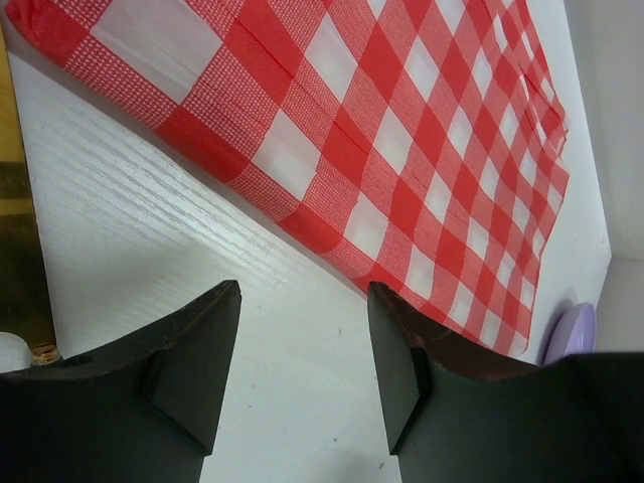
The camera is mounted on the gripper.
How much distance separates the camera from the spot at column 23, row 291? Answer in cm. Depth: 12.6 centimeters.
How much distance separates the camera from the spot at column 497, row 125? Answer in cm. Depth: 33.2 centimeters.
How much distance separates the camera from the spot at column 541, row 215? Answer in cm. Depth: 43.5 centimeters.
How much distance separates the camera from the spot at column 77, row 246? Answer in cm. Depth: 13.7 centimeters.
How much distance separates the camera from the spot at column 256, row 148? Answer in cm. Depth: 17.2 centimeters.
